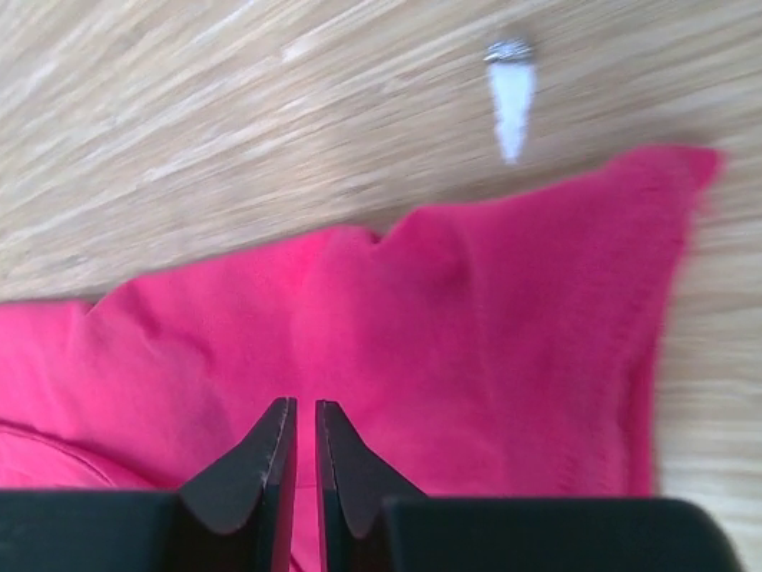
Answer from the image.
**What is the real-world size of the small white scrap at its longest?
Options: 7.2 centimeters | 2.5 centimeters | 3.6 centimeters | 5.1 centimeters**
2.5 centimeters

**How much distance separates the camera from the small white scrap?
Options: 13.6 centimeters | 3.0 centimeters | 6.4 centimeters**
13.6 centimeters

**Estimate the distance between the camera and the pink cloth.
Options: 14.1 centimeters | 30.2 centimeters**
14.1 centimeters

